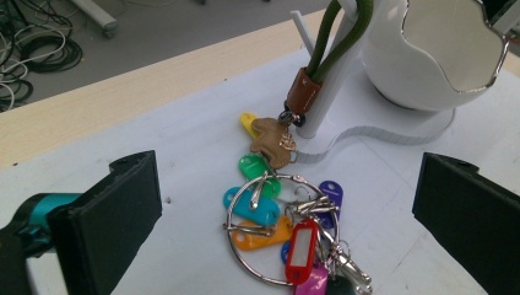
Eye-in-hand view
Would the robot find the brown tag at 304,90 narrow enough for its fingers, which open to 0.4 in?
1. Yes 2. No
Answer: 2. No
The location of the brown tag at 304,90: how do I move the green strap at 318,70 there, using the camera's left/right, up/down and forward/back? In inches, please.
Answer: Left 0.3 in / down 0.4 in / forward 0.6 in
